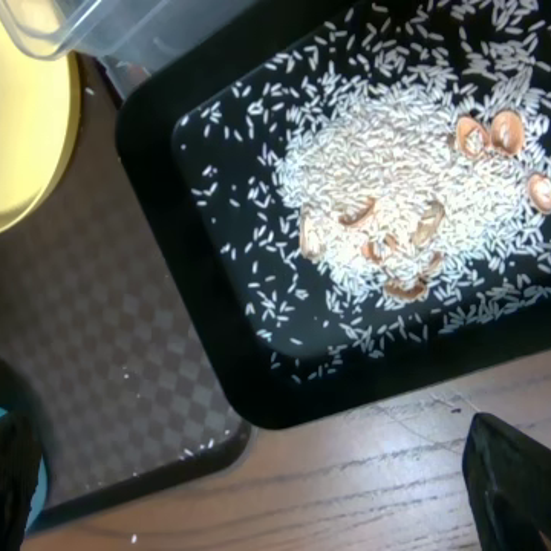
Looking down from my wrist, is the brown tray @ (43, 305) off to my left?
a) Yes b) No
a) Yes
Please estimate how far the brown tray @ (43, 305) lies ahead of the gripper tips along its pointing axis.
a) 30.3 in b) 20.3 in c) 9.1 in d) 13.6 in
c) 9.1 in
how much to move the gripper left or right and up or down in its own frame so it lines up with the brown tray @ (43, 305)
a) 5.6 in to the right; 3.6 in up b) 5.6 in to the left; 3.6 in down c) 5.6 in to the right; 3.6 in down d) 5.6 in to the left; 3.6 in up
b) 5.6 in to the left; 3.6 in down
